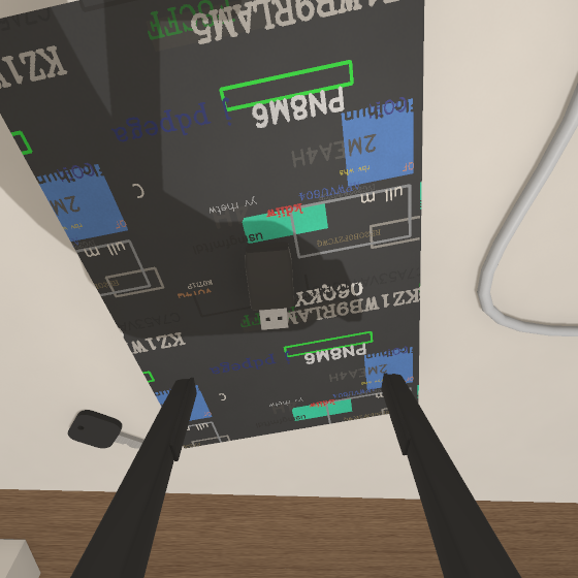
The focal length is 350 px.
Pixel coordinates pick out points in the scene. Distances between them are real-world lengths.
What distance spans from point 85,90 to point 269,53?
0.196 feet

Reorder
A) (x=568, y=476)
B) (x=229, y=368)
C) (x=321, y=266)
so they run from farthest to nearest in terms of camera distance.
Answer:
1. (x=568, y=476)
2. (x=229, y=368)
3. (x=321, y=266)

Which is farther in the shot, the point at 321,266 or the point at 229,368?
the point at 229,368

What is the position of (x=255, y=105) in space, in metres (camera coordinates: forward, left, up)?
(0.116, 0.011, 0.061)

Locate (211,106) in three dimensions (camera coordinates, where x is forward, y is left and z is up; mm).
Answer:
(115, 26, 60)

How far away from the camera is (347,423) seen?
0.237 meters

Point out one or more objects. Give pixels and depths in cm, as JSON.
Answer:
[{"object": "key", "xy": [100, 430], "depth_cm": 22.1}, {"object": "book", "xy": [225, 170], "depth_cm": 12.6}]

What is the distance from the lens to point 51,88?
0.361ft

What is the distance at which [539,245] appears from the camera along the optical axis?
175 millimetres

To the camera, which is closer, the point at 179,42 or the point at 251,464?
the point at 179,42

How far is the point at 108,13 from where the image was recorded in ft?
0.333

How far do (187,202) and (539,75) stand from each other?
0.478ft

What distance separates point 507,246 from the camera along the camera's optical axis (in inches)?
6.86

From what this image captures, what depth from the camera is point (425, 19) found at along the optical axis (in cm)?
12.5

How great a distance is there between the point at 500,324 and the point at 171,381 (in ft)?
0.590

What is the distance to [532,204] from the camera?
0.164 m

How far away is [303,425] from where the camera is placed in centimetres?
20.0
